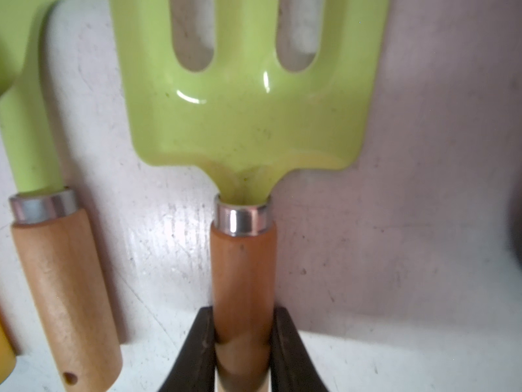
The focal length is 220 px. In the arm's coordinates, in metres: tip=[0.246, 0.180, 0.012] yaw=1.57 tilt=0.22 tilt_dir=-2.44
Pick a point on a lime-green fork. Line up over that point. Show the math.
Lime-green fork: at (243, 115)
Going straight down, the gripper lands at: (249, 320)
Offset right in the image ~ -0.002 m
Offset up in the image ~ 0.079 m
Image right, in the arm's axes = (cos(yaw), sin(yaw)) = (cos(1.57), sin(1.57)) = (0.001, 1.000)
Image up, in the arm's axes = (-sin(yaw), cos(yaw)) = (-1.000, 0.001)
Move = offset right * image right + offset up * image up = -0.002 * (0.001, 1.000) + 0.079 * (-1.000, 0.001) = (-0.079, -0.002) m
Goal = tip + move = (0.246, 0.180) + (-0.079, -0.002) = (0.167, 0.178) m
Distance to move = sqrt((-0.079)**2 + (-0.002)**2) = 0.079 m
Lined up before moving (within 0.02 m)? 0.079 >= 0.02, so no
